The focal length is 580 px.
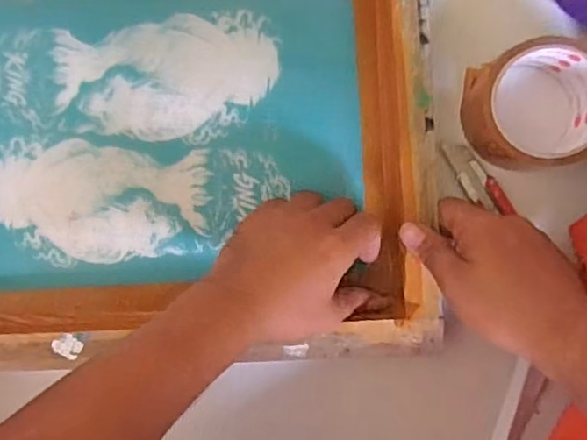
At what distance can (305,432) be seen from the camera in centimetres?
50.5

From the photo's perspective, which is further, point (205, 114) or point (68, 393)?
point (205, 114)

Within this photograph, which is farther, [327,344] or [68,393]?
[327,344]

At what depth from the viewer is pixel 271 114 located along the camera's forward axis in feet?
1.559

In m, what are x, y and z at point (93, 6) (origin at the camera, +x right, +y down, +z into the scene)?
(-0.165, -0.174, 0.449)

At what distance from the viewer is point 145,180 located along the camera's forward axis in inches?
18.44

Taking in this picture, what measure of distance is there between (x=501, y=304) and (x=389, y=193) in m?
0.134

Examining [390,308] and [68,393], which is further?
[390,308]

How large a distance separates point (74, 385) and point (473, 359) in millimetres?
323

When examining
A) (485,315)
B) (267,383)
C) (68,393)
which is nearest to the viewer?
(68,393)

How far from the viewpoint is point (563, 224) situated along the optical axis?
0.489 meters

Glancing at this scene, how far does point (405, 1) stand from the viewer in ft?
1.456

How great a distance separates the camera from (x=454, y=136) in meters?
0.480

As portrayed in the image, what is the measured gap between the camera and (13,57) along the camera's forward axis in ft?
1.491

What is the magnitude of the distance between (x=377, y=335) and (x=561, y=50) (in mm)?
248

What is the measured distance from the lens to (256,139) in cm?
47.5

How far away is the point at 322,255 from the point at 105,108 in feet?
0.724

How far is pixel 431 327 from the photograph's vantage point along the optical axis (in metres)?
0.452

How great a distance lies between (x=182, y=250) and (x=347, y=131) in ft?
0.548

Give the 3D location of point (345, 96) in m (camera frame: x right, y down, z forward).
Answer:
(0.038, -0.100, 0.479)

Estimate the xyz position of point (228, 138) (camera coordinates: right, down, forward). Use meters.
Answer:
(-0.057, -0.067, 0.473)

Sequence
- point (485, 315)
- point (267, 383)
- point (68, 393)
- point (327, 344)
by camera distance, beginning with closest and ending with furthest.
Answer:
point (68, 393)
point (485, 315)
point (327, 344)
point (267, 383)

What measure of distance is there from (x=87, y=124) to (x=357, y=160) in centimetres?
22.6
